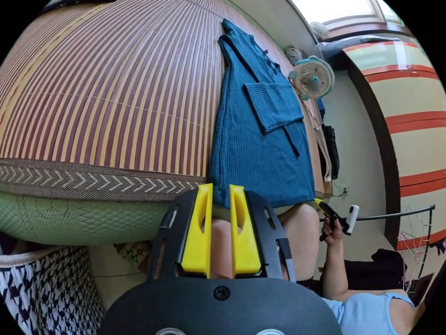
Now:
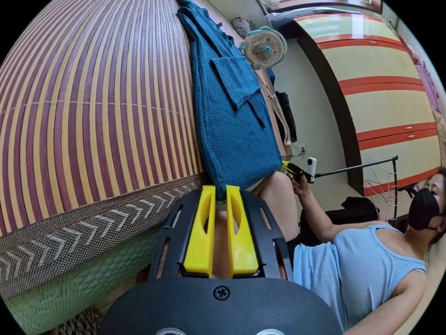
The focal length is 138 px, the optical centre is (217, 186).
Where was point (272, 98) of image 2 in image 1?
[317, 130]
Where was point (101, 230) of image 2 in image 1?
[111, 185]
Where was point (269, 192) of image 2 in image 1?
[292, 223]
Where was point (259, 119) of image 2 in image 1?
[294, 147]
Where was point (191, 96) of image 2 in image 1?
[215, 113]
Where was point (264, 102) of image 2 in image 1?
[304, 132]
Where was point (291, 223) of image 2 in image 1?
[307, 262]
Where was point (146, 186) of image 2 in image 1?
[154, 171]
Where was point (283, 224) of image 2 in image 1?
[299, 261]
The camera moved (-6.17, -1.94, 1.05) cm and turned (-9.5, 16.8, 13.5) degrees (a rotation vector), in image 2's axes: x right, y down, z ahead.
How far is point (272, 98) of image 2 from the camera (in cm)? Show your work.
Same point in image 1: (317, 130)
Lens distortion: too large to triangulate
Estimated depth ≈ 94.2 cm
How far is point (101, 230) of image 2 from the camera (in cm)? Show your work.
Same point in image 1: (111, 185)
Lens distortion: too large to triangulate
Estimated depth ≈ 7.8 cm
